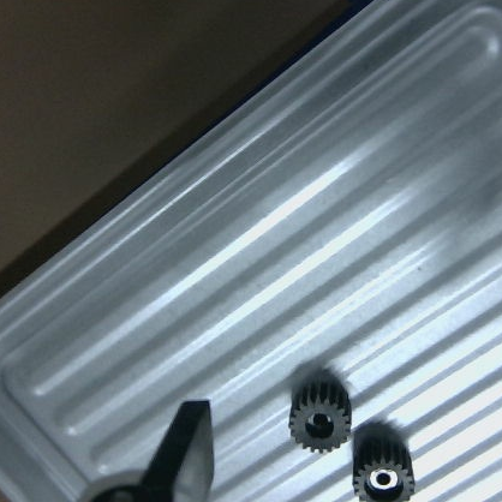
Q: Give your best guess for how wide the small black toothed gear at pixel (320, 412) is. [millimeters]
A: approximately 23 mm
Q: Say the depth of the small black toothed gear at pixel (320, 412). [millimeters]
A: approximately 203 mm
